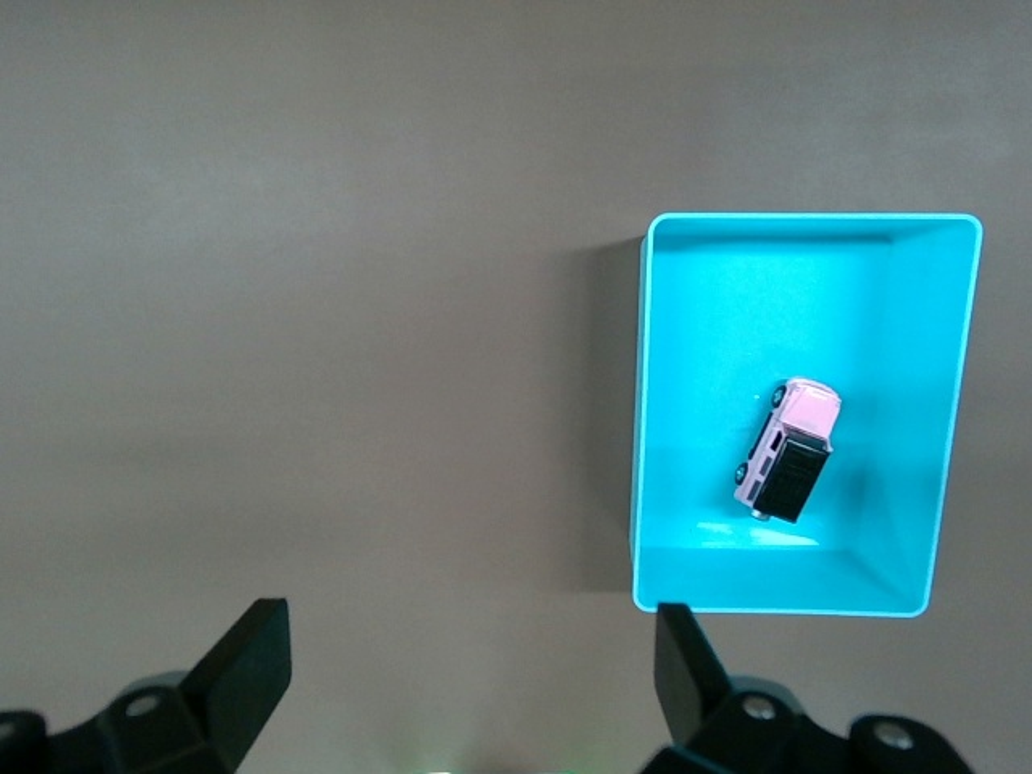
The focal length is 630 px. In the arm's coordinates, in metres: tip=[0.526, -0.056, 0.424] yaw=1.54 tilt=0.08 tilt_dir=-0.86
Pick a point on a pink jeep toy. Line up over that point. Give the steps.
Pink jeep toy: at (789, 450)
Where the gripper would land: (530, 377)
Error right in the picture ≈ 0.221 m
Error up in the picture ≈ -0.055 m
Picture right, in the arm's axes = (cos(yaw), sin(yaw)) = (cos(1.54), sin(1.54)) = (0.031, 1.000)
Picture up, in the arm's axes = (-sin(yaw), cos(yaw)) = (-1.000, 0.031)
Move = error right × picture right + error up × picture up = 0.221 × (0.031, 1.000) + (-0.055) × (-1.000, 0.031) = (0.062, 0.219) m
Goal = tip + move = (0.526, -0.056) + (0.062, 0.219) = (0.588, 0.163) m
Length of the move = √(0.062² + 0.219²) = 0.228 m
Lined up to begin with (within 0.02 m)? 0.228 ≥ 0.02, so no
